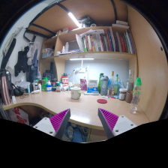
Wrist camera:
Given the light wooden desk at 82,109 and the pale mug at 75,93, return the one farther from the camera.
pale mug
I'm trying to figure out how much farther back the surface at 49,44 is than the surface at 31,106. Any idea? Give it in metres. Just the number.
0.150
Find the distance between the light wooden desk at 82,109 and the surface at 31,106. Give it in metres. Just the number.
0.990
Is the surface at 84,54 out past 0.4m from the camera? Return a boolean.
True
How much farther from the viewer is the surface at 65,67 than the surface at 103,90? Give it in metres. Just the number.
0.471
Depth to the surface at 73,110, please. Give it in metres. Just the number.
0.382
